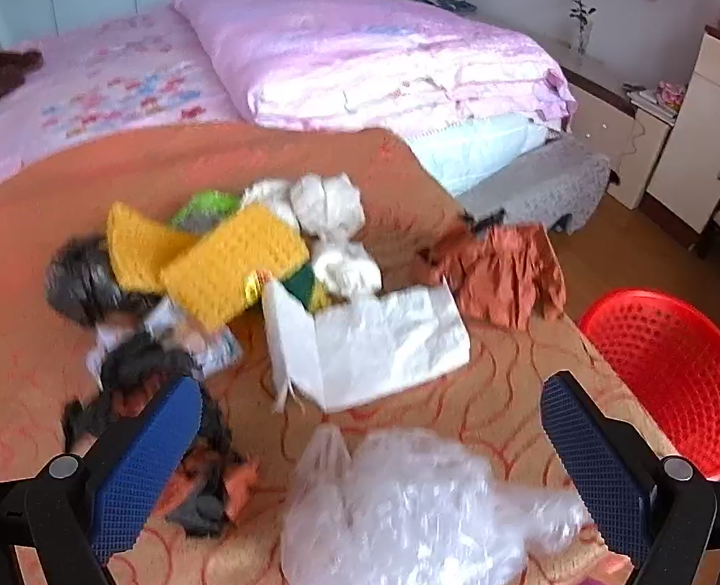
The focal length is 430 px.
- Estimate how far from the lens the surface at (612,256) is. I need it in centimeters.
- Estimated at 123.9 cm.
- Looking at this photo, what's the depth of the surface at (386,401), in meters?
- About 0.231 m.
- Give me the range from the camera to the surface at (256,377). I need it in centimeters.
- It's roughly 23.5 cm from the lens.
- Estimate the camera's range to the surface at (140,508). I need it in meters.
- 0.073 m.
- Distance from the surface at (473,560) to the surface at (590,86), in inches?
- Roughly 69.3 in in a straight line.
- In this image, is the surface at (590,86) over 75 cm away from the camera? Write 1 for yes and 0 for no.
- 1
